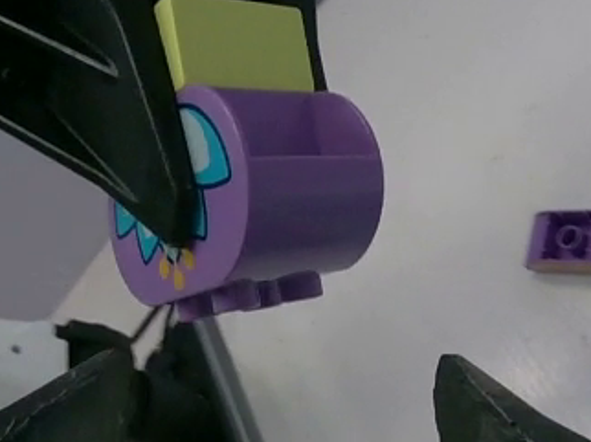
aligned with the yellow-green lego within 0.76 inches? Write 1 for yes and 0 for no.
=> 0
hmm, the purple brick @ (575, 243)... left of my hand or right?
=> right
So how far away from us is the purple brick @ (575, 243) in this picture in inches? No need to be exact. Number only.
=> 16
